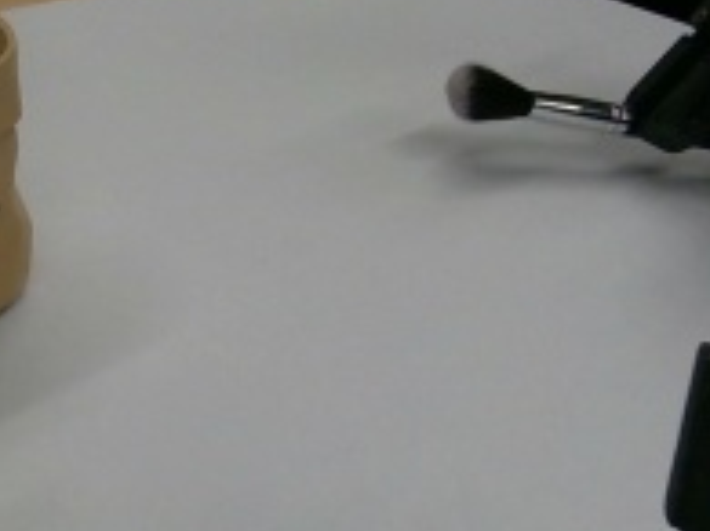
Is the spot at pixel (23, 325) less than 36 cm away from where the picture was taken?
yes
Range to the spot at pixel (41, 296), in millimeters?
230 mm
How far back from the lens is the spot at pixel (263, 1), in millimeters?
488 mm
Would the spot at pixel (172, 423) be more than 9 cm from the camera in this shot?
yes
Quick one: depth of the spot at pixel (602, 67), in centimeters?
49.6 cm
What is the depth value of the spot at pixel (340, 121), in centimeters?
37.2 cm
